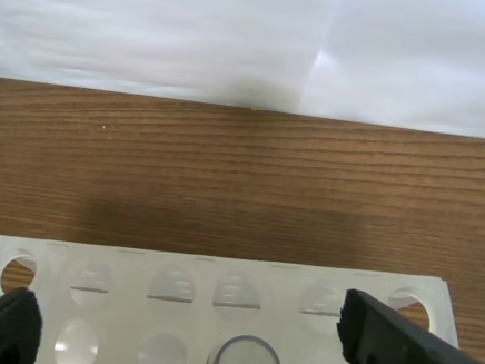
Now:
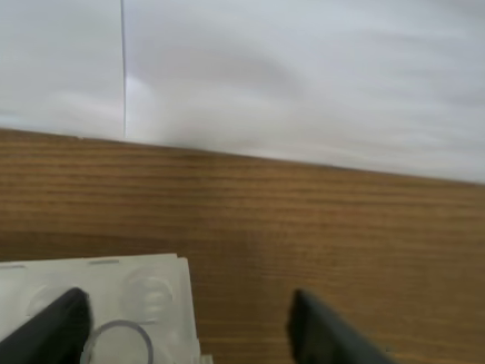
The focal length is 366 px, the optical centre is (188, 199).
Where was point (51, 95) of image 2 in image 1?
[238, 70]
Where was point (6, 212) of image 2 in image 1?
[195, 179]
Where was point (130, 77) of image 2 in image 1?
[323, 53]
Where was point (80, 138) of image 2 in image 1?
[253, 110]
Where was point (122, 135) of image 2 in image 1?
[296, 107]
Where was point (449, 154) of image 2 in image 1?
out of view
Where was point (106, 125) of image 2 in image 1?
[282, 98]
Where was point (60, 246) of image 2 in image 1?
[246, 213]
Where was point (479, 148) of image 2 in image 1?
out of view
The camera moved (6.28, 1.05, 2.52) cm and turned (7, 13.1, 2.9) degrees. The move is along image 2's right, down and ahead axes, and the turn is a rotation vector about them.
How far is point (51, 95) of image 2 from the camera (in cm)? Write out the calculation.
Match in image 1: (238, 70)
Lens distortion: small
Corrected for the turn = (238, 70) rotated by (-7, -13.1, -2.9) degrees = (148, 119)
Disparity in x = 148 - 51 = 97 px
Pixels from centre = 148 - 188 = -40 px
Depth = (focal length · move right - pixels from centre · move ahead) / disparity = (366 · 6.28 - (-40) · 2.52) / 97 = (2298.48 - (-100.8)) / 97 = 2399.28 / 97 = 24.7 cm
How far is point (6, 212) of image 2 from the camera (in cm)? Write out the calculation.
Match in image 1: (195, 179)
Lens distortion: small
Corrected for the turn = (195, 179) rotated by (-7, -13.1, -2.9) degrees = (110, 226)
Disparity in x = 110 - 6 = 104 px
Pixels from centre = 110 - 188 = -78 px
Depth = (focal length · move right - pixels from centre · move ahead) / disparity = (366 · 6.28 - (-78) · 2.52) / 104 = (2298.48 - (-196.56)) / 104 = 2495.04 / 104 = 24.0 cm
